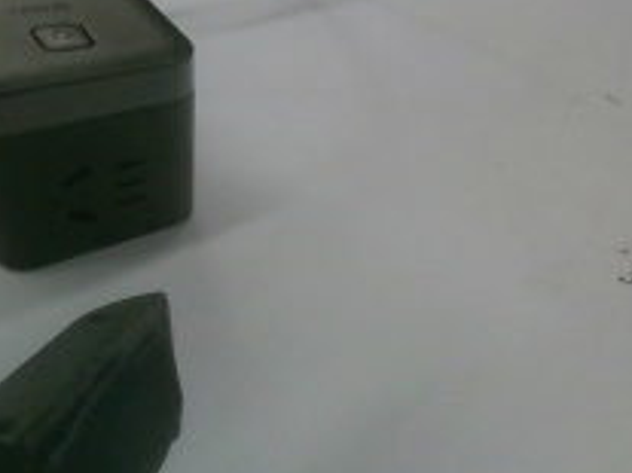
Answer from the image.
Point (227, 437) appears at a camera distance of 16.3 cm.
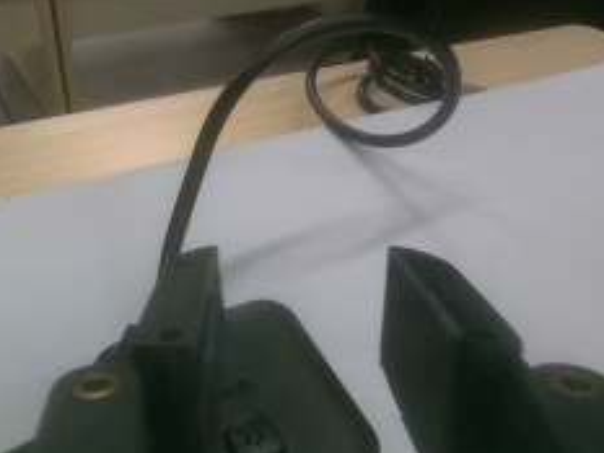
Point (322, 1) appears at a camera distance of 169.2 cm.
